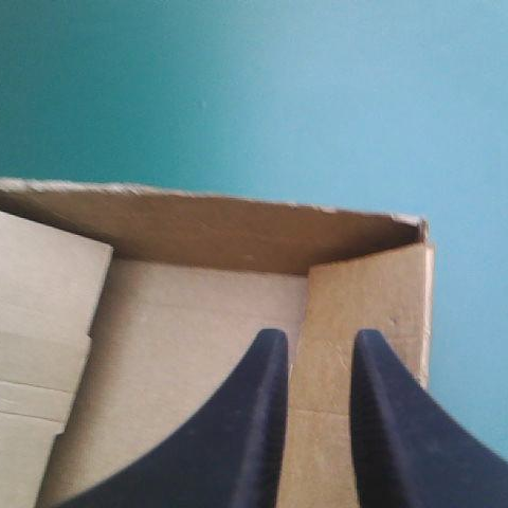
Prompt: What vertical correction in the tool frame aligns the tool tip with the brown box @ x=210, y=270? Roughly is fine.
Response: down by 9 cm

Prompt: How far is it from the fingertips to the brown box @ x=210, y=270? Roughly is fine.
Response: 28 cm

